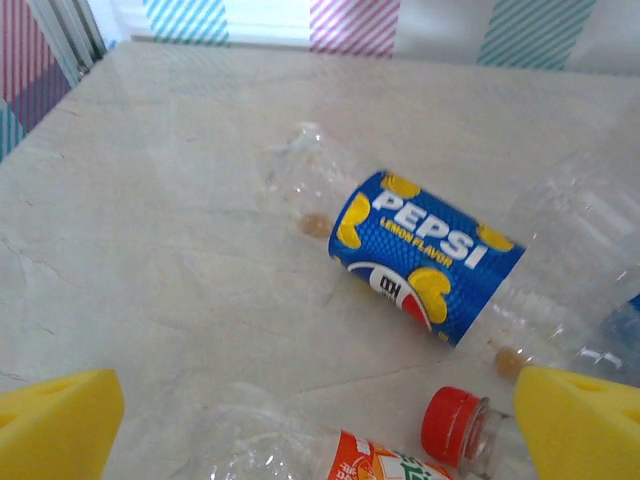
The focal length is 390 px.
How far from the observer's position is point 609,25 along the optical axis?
1.190 feet

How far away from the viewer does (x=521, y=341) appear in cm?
18.0

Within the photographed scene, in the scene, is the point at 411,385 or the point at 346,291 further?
the point at 346,291

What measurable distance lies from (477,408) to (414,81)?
30.2 cm

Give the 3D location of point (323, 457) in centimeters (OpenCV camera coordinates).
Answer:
(0.3, 6.6, 11.9)

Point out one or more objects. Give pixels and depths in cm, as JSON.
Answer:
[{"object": "orange-labelled bottle", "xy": [370, 460], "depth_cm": 12.2}, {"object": "red cap", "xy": [452, 425], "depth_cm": 15.0}, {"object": "Pepsi bottle", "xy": [425, 260], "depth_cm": 17.2}]

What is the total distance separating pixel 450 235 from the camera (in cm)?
17.1

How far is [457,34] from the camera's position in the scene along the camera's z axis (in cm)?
38.5

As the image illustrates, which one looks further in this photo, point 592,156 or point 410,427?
point 592,156

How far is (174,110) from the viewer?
13.07 inches

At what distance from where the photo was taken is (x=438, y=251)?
17.0 centimetres

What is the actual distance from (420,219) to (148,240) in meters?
0.165

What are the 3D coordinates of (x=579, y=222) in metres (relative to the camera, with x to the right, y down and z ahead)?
(0.131, -0.009, 0.192)

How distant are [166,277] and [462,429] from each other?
17.0cm

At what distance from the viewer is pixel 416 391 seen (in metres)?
0.186

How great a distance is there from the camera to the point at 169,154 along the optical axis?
0.296m

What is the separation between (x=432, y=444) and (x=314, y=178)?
0.146 metres
